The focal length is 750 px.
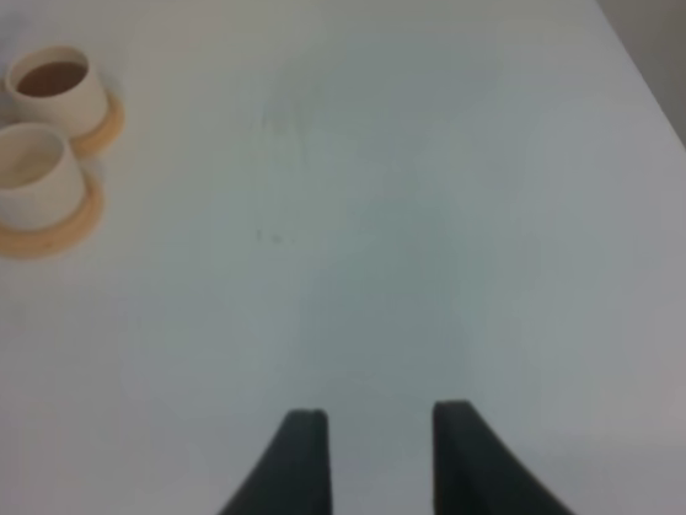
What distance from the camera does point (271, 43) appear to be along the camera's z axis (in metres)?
0.57

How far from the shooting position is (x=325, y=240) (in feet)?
1.51

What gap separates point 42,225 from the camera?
1.464 feet

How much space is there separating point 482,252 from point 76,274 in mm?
240

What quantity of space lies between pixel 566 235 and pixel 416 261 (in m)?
0.10

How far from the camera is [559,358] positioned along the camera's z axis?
1.348 feet

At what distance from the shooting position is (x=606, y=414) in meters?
0.39

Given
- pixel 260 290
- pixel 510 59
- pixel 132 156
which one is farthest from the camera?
pixel 510 59

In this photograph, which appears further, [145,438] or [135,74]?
[135,74]

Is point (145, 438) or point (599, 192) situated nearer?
point (145, 438)

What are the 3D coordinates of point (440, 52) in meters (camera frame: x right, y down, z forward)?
(0.075, -0.157, 0.573)

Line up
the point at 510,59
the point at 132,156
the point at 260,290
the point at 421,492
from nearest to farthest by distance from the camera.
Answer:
the point at 421,492, the point at 260,290, the point at 132,156, the point at 510,59

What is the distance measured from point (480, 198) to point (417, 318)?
103 mm

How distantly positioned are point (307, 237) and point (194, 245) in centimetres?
6.9

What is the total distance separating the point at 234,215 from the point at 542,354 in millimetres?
204

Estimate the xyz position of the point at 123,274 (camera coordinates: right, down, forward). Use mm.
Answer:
(-128, 10, 441)

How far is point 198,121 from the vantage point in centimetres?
52.0

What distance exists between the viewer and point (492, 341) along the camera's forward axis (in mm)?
417

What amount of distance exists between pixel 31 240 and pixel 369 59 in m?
0.27

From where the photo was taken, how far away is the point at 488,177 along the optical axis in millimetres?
494

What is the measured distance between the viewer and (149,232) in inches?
18.11

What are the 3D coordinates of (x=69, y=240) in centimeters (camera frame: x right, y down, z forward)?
(-16.4, -1.0, 45.3)
